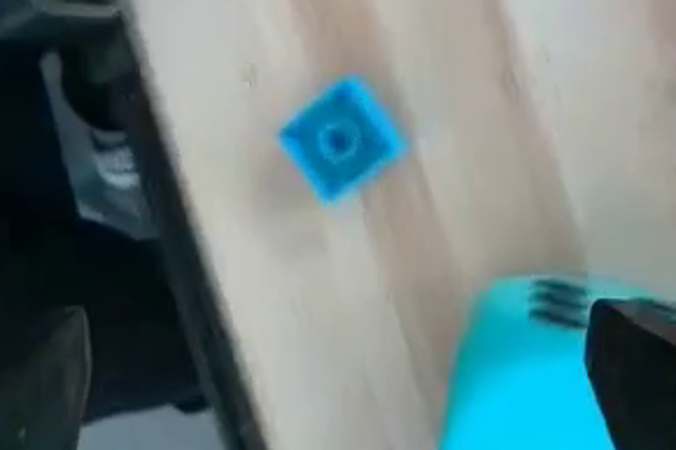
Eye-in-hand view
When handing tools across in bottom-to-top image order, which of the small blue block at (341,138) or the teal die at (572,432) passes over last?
the small blue block
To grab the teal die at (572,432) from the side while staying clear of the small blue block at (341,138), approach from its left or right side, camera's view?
right
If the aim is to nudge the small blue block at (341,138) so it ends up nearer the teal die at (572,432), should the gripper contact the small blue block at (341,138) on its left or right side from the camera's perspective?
left
